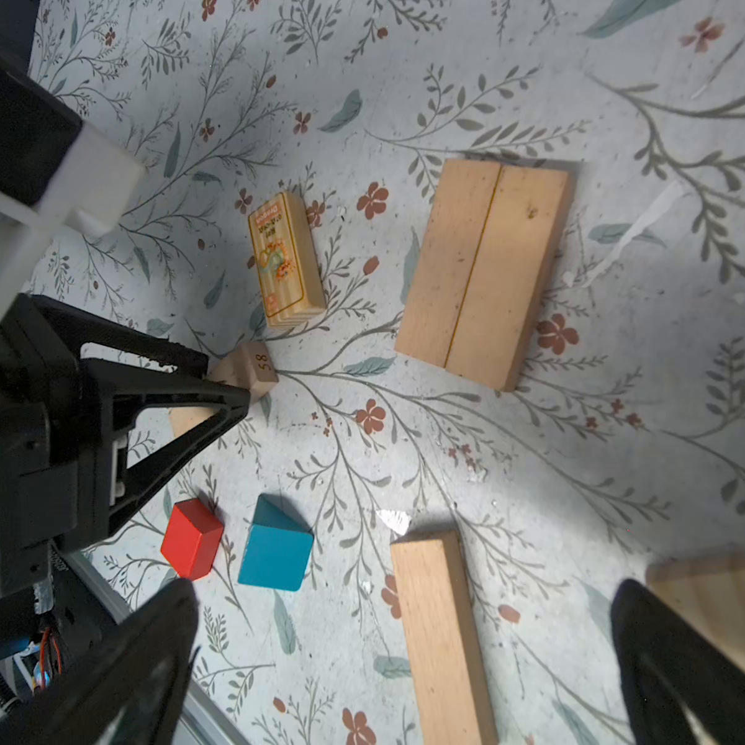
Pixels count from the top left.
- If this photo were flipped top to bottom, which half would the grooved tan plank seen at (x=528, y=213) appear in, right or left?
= right
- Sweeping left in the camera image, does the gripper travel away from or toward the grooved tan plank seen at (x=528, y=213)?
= away from
